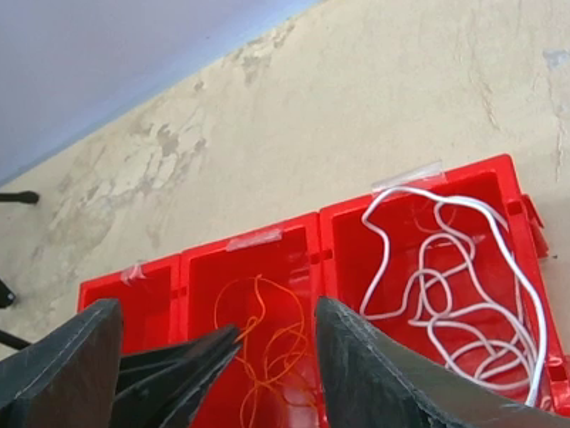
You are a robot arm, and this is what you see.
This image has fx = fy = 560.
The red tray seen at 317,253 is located 22 cm from the end effector's fingertips.
